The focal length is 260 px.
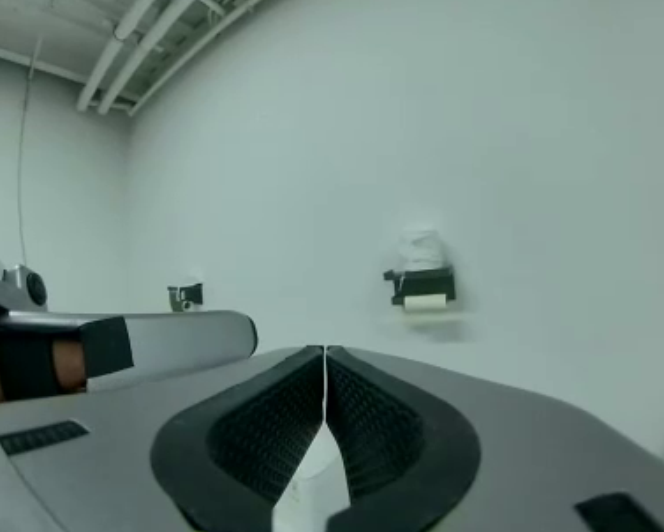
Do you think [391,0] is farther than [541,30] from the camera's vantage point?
Yes

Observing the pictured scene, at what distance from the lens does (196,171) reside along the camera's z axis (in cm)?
120.1

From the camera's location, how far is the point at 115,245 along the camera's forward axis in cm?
165.8

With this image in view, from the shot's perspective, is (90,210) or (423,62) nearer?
(423,62)

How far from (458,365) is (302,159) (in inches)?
31.65

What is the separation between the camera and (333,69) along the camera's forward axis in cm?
78.4

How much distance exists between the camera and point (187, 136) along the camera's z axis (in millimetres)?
1252

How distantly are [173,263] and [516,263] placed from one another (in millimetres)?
1504

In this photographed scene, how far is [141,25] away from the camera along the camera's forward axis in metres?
0.94

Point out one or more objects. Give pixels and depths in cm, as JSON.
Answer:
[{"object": "holder", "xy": [423, 286], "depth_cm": 62.8}]

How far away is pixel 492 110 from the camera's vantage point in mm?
564

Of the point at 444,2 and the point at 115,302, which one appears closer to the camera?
the point at 444,2

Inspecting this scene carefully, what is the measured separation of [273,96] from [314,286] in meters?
0.77

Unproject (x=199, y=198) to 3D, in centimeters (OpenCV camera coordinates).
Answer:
(-64.6, -31.3, 118.7)

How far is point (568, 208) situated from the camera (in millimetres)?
507

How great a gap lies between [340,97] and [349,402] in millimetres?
921

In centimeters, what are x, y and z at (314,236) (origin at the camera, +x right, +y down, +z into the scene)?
(-5.8, -9.4, 86.7)

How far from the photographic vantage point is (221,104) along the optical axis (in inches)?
43.24
